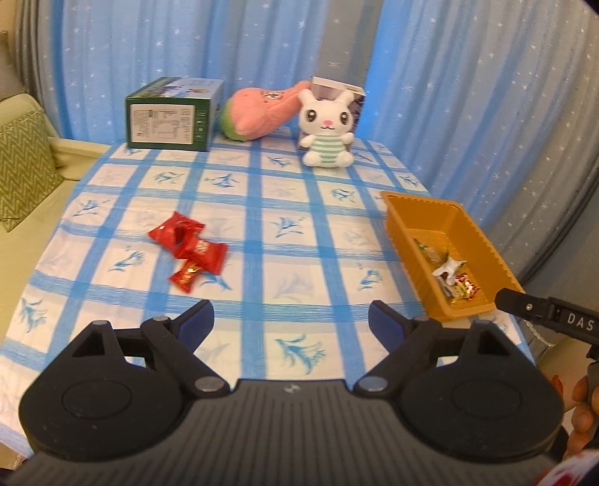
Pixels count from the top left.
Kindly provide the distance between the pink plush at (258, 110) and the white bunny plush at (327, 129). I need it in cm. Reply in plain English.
A straight line from the pink plush at (258, 110) to the white bunny plush at (327, 129) would be 17 cm long.
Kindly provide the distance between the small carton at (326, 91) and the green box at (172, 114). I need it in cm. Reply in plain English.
A straight line from the small carton at (326, 91) to the green box at (172, 114) would be 35 cm long.
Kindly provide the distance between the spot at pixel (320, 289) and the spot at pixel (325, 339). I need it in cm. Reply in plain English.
A straight line from the spot at pixel (320, 289) to the spot at pixel (325, 339) would be 8 cm long.
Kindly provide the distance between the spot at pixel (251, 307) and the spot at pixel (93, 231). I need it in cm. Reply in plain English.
A straight line from the spot at pixel (251, 307) to the spot at pixel (93, 231) would be 28 cm long.
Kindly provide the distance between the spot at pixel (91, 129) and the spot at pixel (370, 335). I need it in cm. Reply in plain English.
A straight line from the spot at pixel (91, 129) to the spot at pixel (370, 335) would be 134 cm long.
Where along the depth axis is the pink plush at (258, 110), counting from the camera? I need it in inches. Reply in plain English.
In camera coordinates, the pink plush at (258, 110) has a depth of 24 in.
